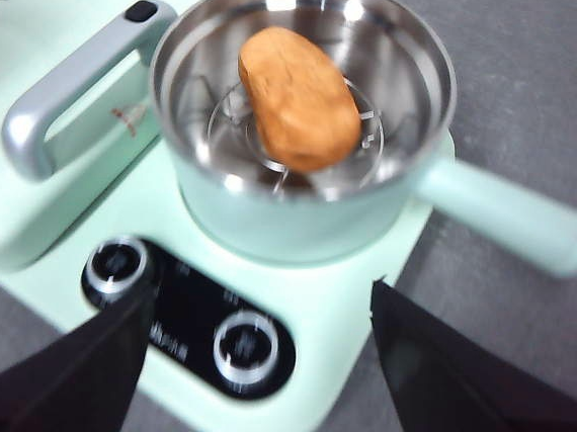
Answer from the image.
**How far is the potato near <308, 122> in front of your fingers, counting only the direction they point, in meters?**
0.124

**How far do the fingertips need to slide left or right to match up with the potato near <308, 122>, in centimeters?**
right: 2.3

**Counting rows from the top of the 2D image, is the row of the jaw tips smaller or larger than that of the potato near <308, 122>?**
larger

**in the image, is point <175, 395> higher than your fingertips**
no

